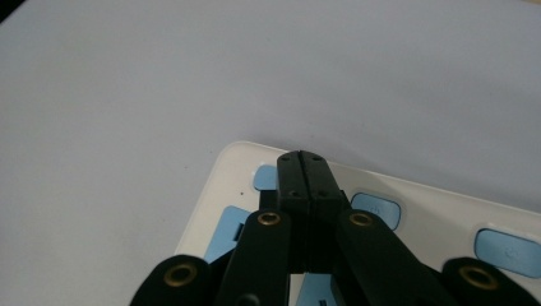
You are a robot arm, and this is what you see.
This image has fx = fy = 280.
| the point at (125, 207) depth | 17.5 cm |
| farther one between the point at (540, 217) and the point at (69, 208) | The point at (69, 208) |
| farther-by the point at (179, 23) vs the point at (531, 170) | 11.6 cm |
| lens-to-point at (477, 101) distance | 13.5 cm |
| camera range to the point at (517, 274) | 8.4 cm |
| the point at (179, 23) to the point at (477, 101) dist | 22.2 cm |
